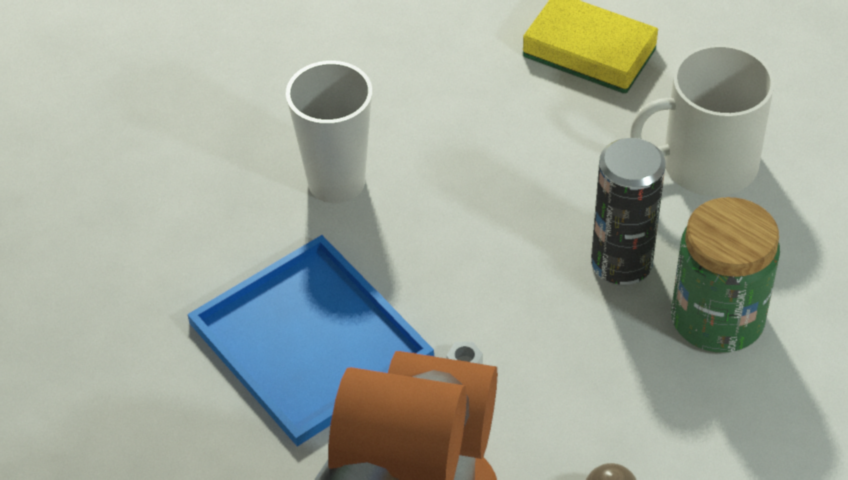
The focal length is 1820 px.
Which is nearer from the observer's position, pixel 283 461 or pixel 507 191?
pixel 283 461

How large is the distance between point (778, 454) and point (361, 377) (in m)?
0.47

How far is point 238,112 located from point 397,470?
2.182ft

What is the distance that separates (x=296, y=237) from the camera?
158.1 centimetres

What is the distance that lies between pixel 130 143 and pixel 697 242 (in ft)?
1.78

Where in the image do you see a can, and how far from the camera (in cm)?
(627, 210), 146.1 cm

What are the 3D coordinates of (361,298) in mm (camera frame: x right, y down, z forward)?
(-53, 49, 1533)

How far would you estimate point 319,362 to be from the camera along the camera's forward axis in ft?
4.89

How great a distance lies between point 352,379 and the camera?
1.09m

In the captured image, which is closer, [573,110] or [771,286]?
[771,286]

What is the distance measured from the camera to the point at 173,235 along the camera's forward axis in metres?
1.58

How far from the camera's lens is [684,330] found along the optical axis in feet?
4.89

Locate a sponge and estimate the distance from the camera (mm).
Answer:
[590,43], 1688 mm

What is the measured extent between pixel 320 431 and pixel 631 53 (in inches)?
19.00

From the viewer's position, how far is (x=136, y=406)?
4.824 ft

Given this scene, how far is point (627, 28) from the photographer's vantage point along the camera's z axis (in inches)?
66.94

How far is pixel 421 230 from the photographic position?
158.4 cm

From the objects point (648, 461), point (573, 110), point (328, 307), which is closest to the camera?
point (648, 461)

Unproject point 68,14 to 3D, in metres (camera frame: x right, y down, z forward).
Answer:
(-0.345, -0.219, 1.766)
